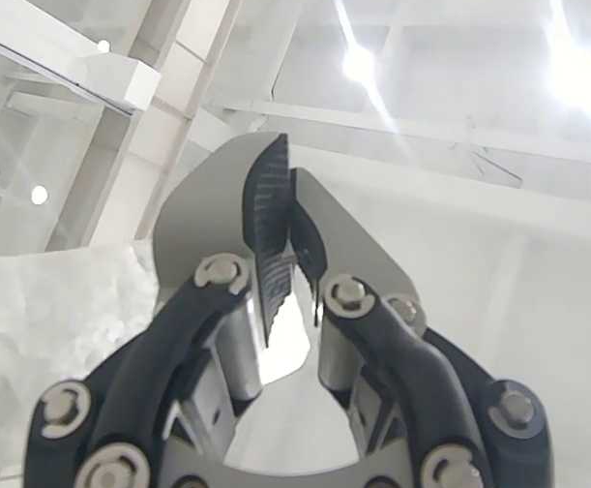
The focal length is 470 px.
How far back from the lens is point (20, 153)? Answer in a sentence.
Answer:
Measured from the camera, point (20, 153) is 8.87 m away.
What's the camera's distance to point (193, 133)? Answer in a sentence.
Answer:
Seen from the camera, point (193, 133) lies at a depth of 7.95 m.
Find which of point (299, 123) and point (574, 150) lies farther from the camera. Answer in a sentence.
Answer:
In this photo, of point (299, 123) and point (574, 150), the more distant one is point (299, 123).
